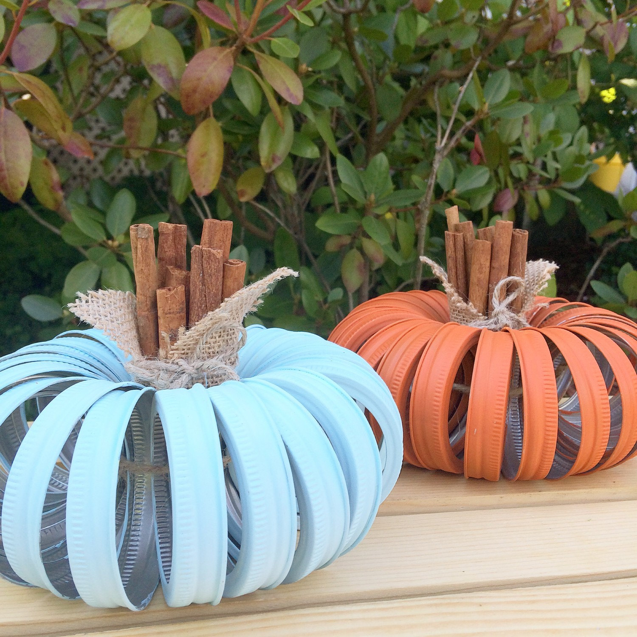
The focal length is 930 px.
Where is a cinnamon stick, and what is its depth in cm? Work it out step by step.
Position in the image: (146, 290)
Opposite edges: (144, 224), (149, 355)
Size in pixels = √((149 − 144)² + (355 − 224)²) = 131 px
Actual size ≈ 4.9 cm
Depth = focal length × actual size / size in pixels = 930 × 4.9 / 131 = 34.8 cm
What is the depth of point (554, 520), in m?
0.389
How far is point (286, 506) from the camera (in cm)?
30.7
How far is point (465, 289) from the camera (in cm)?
45.1
